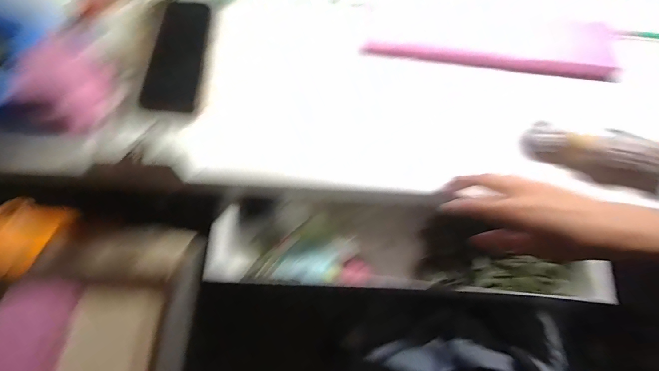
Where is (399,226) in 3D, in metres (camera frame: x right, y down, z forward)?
(0.094, 0.056, 0.479)

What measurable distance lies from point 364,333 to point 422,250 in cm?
12.9

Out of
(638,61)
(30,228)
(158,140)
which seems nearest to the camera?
(158,140)

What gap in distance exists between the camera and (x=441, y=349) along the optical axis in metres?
0.411

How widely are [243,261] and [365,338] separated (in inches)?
6.98

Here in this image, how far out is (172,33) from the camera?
0.400 m

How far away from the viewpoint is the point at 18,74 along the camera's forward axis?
0.357m

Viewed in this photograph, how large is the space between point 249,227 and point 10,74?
0.934 ft

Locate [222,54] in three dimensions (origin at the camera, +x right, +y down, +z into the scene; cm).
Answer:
(-11.1, -13.6, 37.0)

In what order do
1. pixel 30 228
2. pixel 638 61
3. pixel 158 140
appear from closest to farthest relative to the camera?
pixel 158 140 < pixel 30 228 < pixel 638 61

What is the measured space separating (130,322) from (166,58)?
0.309 metres

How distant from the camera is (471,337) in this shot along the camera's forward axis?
0.446m

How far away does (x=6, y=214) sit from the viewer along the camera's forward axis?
0.369 metres

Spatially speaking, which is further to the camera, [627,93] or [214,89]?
[627,93]

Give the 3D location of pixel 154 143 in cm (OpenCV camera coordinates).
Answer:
(-16.8, -4.1, 34.2)

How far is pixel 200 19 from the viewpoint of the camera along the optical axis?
419mm

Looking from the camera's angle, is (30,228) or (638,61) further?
(638,61)

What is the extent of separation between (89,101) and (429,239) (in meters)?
0.436

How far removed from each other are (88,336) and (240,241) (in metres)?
0.195

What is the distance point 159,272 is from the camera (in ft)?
1.359

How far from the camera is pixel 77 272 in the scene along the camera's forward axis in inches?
16.06

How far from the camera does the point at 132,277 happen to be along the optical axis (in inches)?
16.56
